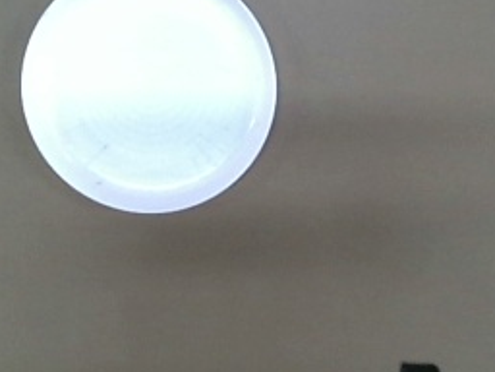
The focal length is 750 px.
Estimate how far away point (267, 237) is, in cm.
57.9
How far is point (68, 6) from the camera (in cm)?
53.9
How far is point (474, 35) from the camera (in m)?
0.557
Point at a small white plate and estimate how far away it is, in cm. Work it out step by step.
Pixel: (145, 76)
Endpoints: (22, 87), (275, 87)
Apparent span = 275 - 22 = 253 px
Actual span ~ 18.4 cm
Depth = focal length * actual span / apparent span = 750 * 18.4 / 253 = 54.5 cm
